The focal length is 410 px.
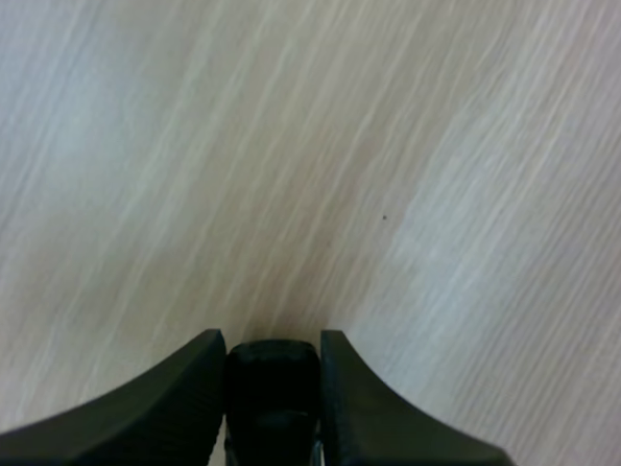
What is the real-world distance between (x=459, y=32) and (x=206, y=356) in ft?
0.383

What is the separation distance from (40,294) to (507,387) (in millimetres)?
155

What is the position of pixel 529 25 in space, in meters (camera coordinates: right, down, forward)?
(0.067, -0.064, 0.122)

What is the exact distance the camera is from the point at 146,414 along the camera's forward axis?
0.218 ft

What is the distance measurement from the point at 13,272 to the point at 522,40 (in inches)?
6.70

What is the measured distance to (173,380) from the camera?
81mm

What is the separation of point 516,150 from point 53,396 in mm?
166

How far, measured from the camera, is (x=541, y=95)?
12.5cm

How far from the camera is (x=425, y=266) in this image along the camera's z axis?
130 mm

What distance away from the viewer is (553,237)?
0.131m

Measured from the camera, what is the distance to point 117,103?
0.118 m

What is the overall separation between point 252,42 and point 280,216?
0.052m

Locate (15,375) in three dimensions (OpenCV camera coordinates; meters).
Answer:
(-0.092, 0.044, 0.126)

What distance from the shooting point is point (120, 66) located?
117mm

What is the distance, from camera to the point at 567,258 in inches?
5.21

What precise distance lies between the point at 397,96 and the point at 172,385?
3.90 inches

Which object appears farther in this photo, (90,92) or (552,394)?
(552,394)

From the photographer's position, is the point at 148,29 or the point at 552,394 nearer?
the point at 148,29

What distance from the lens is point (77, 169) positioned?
120mm

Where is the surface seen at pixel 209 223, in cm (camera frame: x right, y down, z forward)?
(-3.1, -0.3, 12.4)

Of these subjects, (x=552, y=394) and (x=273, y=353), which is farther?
(x=552, y=394)
